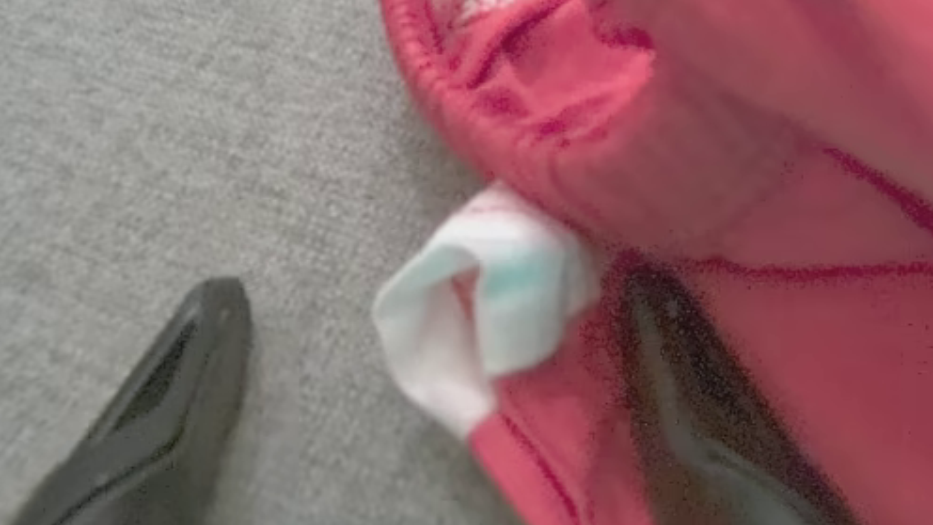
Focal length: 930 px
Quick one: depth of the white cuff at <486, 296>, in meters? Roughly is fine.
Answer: 0.09 meters
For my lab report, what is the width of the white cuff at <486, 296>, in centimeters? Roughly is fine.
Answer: 2 centimeters
